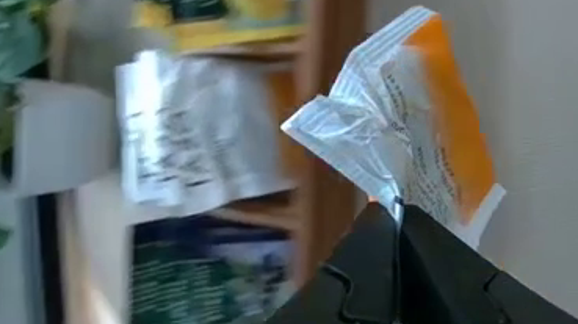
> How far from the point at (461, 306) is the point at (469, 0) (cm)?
19.1 cm
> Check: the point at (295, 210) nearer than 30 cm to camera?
Yes
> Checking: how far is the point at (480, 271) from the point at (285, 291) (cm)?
17.8 cm
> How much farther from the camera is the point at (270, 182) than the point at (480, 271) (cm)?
16.4 cm
